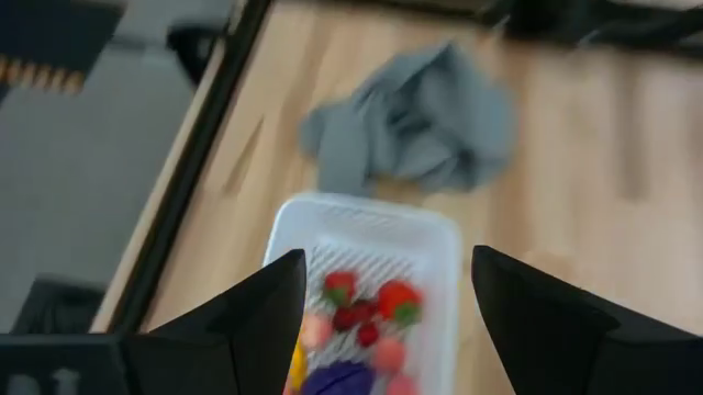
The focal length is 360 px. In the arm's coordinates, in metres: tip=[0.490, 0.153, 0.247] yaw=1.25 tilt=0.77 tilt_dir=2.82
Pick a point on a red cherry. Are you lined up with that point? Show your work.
Red cherry: pixel (367, 335)
Where the gripper would land if lowered vertically: (368, 327)
Error right in the image ~ -0.001 m
Error up in the image ~ -0.008 m
Image right, in the arm's axes = (cos(yaw), sin(yaw)) = (cos(1.25), sin(1.25)) = (0.315, 0.949)
Image up, in the arm's axes = (-sin(yaw), cos(yaw)) = (-0.949, 0.315)
Move = error right * image right + error up * image up = -0.001 * (0.315, 0.949) + (-0.008) * (-0.949, 0.315) = (0.007, -0.003) m
Target = tip + move = (0.490, 0.153) + (0.007, -0.003) = (0.497, 0.150) m
Distance to move = sqrt(0.007**2 + (-0.003)**2) = 0.008 m
Lined up (within 0.02 m)? 0.008 < 0.02, so yes
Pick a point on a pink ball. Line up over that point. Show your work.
Pink ball: pixel (389, 352)
Where the gripper would land if lowered vertically: (368, 327)
Error right in the image ~ 0.018 m
Error up in the image ~ -0.022 m
Image right, in the arm's axes = (cos(yaw), sin(yaw)) = (cos(1.25), sin(1.25)) = (0.315, 0.949)
Image up, in the arm's axes = (-sin(yaw), cos(yaw)) = (-0.949, 0.315)
Move = error right * image right + error up * image up = 0.018 * (0.315, 0.949) + (-0.022) * (-0.949, 0.315) = (0.027, 0.010) m
Target = tip + move = (0.490, 0.153) + (0.027, 0.010) = (0.517, 0.163) m
Distance to move = sqrt(0.027**2 + 0.010**2) = 0.029 m
Lined up before the move (within 0.02 m)? 0.029 >= 0.02, so no
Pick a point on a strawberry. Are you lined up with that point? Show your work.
Strawberry: pixel (341, 280)
Where the gripper would land if lowered vertically: (368, 327)
Error right in the image ~ -0.025 m
Error up in the image ~ 0.041 m
Image right, in the arm's axes = (cos(yaw), sin(yaw)) = (cos(1.25), sin(1.25)) = (0.315, 0.949)
Image up, in the arm's axes = (-sin(yaw), cos(yaw)) = (-0.949, 0.315)
Move = error right * image right + error up * image up = -0.025 * (0.315, 0.949) + 0.041 * (-0.949, 0.315) = (-0.047, -0.011) m
Target = tip + move = (0.490, 0.153) + (-0.047, -0.011) = (0.443, 0.142) m
Distance to move = sqrt((-0.047)**2 + (-0.011)**2) = 0.048 m
Lined up (within 0.02 m)? 0.048 >= 0.02, so no
